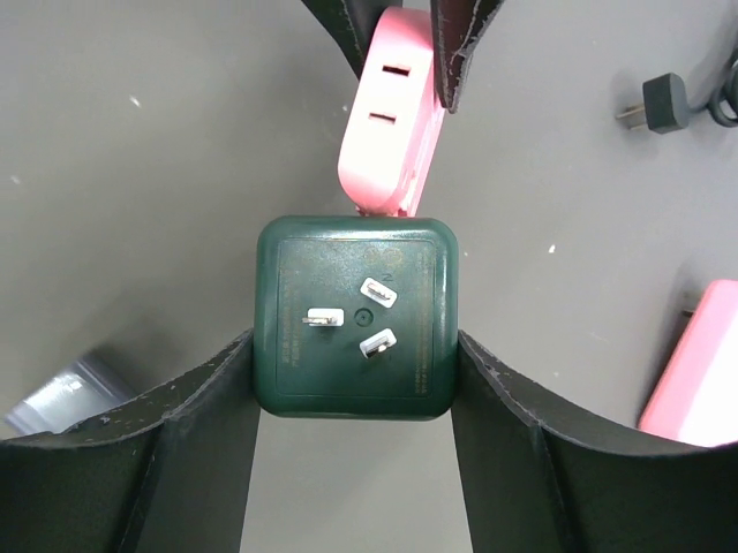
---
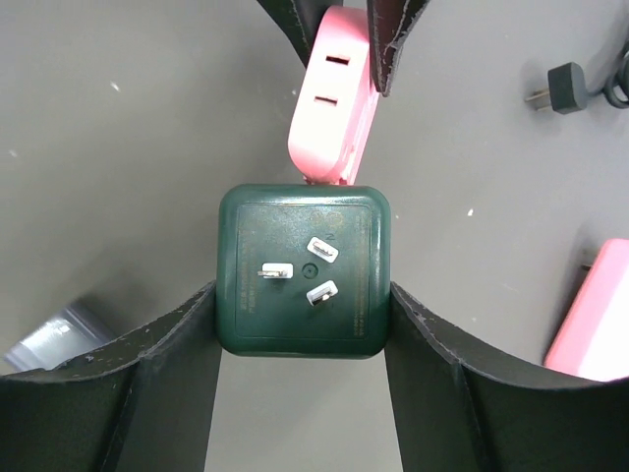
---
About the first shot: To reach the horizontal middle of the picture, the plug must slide left.
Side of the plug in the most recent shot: right.
